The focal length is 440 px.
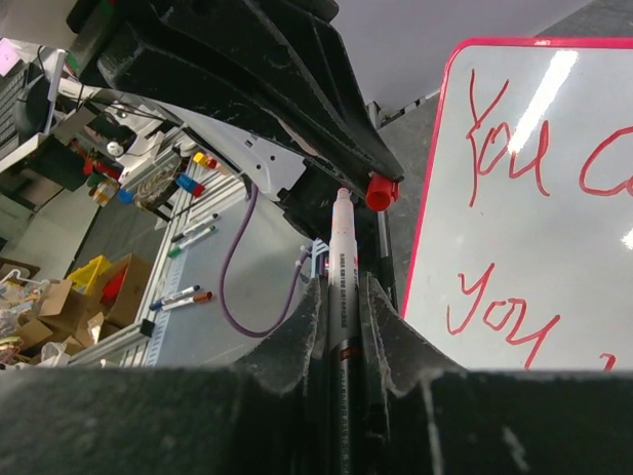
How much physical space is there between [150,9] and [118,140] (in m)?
1.531

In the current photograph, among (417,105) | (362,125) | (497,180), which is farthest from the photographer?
(417,105)

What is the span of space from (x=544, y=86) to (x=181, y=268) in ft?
2.585

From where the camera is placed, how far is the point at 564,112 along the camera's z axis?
10.35 inches

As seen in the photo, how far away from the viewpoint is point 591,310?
25.8cm

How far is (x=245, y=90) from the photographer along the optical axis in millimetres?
169

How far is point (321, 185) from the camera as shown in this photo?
0.517 metres

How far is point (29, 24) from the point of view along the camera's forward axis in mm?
140

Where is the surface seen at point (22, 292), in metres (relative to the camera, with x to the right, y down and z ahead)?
(-1.883, 0.356, 2.988)

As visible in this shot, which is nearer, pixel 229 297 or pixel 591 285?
pixel 591 285

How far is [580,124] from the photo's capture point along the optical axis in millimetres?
255

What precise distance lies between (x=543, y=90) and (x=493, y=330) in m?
0.175

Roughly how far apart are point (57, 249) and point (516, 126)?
5196 mm

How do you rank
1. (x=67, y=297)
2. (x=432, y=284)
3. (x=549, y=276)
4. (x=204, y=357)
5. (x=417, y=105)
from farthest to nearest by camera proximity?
(x=67, y=297)
(x=417, y=105)
(x=204, y=357)
(x=432, y=284)
(x=549, y=276)

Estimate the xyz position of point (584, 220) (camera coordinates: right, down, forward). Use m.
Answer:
(0.164, -0.011, 0.258)

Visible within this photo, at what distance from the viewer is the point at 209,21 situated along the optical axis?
14.1cm

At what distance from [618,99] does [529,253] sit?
110 mm

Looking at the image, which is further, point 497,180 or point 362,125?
point 497,180

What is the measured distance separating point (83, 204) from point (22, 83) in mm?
4750

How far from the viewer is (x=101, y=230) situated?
445.4 cm

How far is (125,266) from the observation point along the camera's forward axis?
295.1 cm

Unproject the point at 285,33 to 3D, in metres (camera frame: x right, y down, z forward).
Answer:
(-0.012, -0.085, 0.185)

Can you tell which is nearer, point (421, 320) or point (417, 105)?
point (421, 320)
